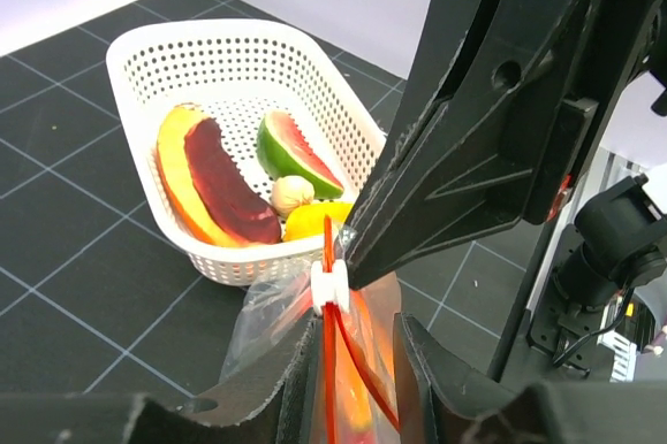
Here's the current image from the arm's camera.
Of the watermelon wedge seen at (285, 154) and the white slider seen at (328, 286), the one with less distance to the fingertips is the white slider.
